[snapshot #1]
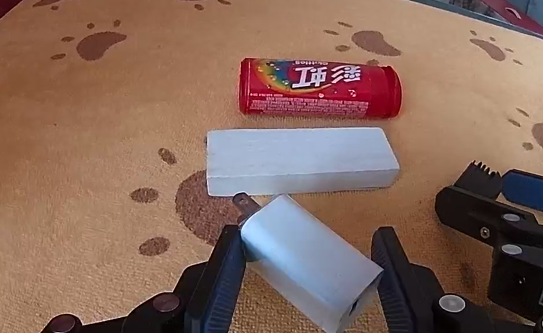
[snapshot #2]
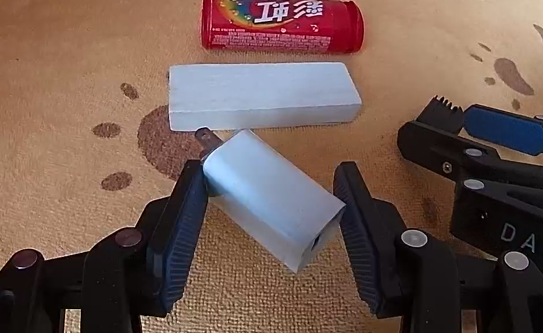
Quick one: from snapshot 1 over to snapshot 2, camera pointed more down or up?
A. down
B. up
A.

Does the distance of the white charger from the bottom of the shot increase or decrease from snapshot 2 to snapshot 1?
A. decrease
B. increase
A.

